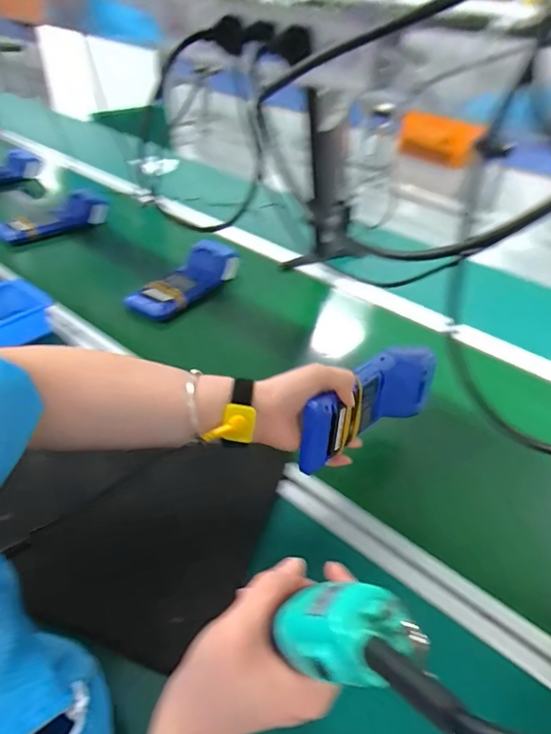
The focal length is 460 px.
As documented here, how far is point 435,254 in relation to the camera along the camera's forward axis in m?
0.283

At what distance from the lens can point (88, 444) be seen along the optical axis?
1.278 ft

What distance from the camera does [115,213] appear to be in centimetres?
96.2

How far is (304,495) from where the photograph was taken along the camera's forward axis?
0.507 metres

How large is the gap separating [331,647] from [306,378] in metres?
0.247

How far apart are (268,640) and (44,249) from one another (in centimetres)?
85.0

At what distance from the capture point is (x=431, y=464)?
0.755 meters

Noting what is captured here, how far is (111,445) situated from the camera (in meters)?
0.392

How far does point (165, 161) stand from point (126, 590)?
42.80 inches

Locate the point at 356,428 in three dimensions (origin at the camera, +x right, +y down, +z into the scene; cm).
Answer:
(8.2, 6.2, 46.7)

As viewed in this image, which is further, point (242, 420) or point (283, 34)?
point (283, 34)

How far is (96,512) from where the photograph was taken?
434 millimetres

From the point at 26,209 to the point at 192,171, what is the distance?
1.333 ft

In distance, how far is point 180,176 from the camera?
3.874 ft

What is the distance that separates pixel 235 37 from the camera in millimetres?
445

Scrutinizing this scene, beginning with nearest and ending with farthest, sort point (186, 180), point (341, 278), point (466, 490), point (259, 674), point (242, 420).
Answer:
point (259, 674)
point (242, 420)
point (466, 490)
point (341, 278)
point (186, 180)

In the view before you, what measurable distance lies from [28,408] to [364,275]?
2.408ft

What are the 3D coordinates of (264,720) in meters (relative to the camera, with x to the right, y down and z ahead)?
(-0.006, 0.186, 0.243)

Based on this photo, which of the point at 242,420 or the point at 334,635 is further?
the point at 242,420

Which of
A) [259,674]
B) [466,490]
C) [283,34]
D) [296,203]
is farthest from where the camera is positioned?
[296,203]

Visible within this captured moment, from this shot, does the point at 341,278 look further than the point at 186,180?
No

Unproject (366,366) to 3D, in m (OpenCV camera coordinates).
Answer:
(0.097, -0.001, 0.490)

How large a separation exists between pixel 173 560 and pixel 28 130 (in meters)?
1.313
